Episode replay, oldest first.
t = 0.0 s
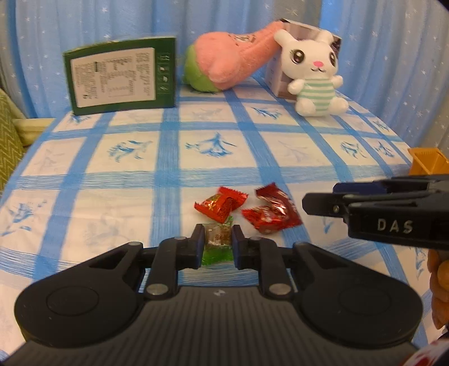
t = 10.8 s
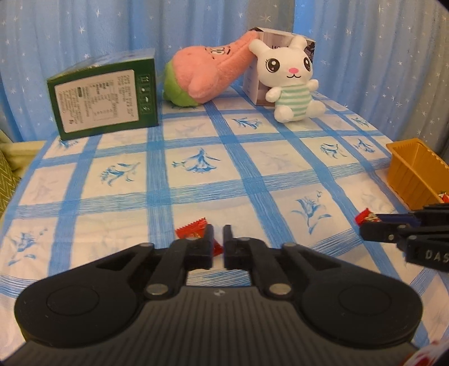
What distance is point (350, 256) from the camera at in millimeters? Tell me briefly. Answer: Estimated at 194 millimetres.
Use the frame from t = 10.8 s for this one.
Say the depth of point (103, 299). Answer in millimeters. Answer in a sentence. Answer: Point (103, 299) sits about 49 millimetres away.
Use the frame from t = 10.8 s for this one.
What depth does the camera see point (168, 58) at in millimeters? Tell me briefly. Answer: Maybe 608 millimetres.
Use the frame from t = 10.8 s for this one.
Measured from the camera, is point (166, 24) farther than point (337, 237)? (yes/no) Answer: yes
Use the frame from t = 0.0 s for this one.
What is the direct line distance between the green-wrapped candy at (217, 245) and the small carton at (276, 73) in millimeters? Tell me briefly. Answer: Roughly 442 millimetres.
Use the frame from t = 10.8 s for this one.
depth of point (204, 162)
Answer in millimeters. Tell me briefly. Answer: Estimated at 299 millimetres.
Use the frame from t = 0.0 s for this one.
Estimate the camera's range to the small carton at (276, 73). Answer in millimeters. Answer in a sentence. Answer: I'd estimate 438 millimetres.
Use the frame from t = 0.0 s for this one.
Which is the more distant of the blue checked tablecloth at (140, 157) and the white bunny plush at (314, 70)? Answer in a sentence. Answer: The white bunny plush is deeper.
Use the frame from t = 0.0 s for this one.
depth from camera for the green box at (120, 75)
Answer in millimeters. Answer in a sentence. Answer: It's 298 millimetres away.
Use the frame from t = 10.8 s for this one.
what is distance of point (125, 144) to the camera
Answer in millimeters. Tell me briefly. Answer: Close to 323 millimetres.
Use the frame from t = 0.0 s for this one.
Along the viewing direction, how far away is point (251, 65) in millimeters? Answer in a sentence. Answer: Its depth is about 407 millimetres.
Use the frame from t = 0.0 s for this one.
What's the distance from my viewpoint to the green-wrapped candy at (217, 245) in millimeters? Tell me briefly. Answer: Depth: 132 millimetres.
